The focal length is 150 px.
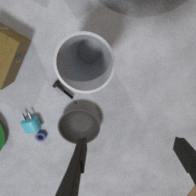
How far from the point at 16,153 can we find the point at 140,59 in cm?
32.1

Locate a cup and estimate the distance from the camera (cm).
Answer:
(84,62), 25.9 cm

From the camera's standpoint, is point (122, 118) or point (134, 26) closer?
point (134, 26)

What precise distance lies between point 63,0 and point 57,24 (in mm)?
33

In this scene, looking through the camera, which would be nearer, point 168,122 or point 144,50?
point 144,50

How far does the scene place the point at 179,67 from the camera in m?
0.267

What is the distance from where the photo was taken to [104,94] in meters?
0.288

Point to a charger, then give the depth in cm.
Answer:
[30,123], 28.6 cm

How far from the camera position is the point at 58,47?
0.156 m

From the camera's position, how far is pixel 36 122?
11.48 inches

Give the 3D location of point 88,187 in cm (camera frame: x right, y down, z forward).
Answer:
(-2.4, 22.7, 39.2)

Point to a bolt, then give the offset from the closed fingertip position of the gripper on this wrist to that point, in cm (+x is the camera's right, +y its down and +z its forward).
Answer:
[62,89], offset (-8.4, -4.5, 17.2)

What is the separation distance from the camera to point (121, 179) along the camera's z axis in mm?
382

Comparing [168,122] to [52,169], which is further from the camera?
[52,169]

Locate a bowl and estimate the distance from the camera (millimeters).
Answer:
(78, 125), 311 millimeters

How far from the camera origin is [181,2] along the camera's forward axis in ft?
0.745

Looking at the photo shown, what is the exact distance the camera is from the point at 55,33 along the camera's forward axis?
24.4 cm

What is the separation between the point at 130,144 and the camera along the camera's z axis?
33.7 centimetres

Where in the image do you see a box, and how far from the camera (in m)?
(3, 50), 0.214 m

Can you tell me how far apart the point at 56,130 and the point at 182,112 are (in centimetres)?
26.0

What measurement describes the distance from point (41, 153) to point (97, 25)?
0.285 m

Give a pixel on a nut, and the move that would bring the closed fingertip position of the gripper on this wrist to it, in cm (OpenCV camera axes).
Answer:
(40,137), offset (-13.9, 5.2, 22.0)

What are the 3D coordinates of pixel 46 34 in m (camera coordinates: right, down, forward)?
(-0.080, -0.100, 0.245)
